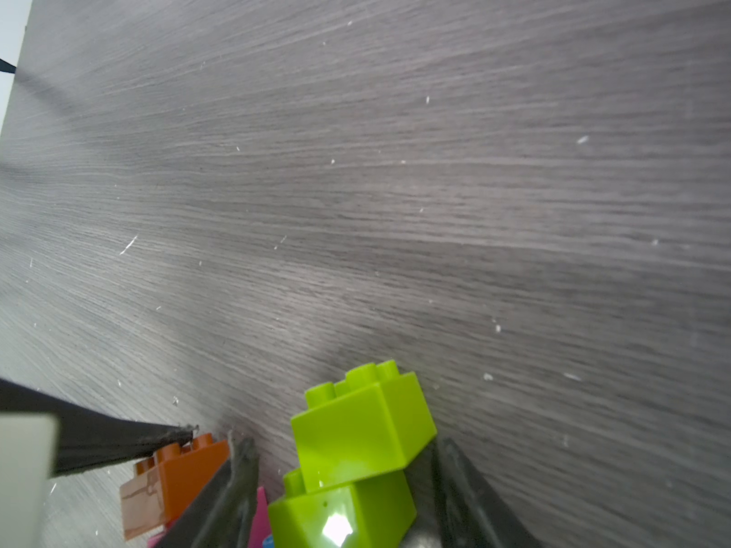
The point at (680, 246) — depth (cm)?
Approximately 7.9 centimetres.
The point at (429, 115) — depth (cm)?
Approximately 11.7 centimetres.
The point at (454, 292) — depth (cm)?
Approximately 10.3 centimetres.
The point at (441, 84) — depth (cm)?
Approximately 11.7 centimetres.
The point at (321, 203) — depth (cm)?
Approximately 13.6 centimetres.
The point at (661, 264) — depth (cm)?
Approximately 8.0 centimetres.
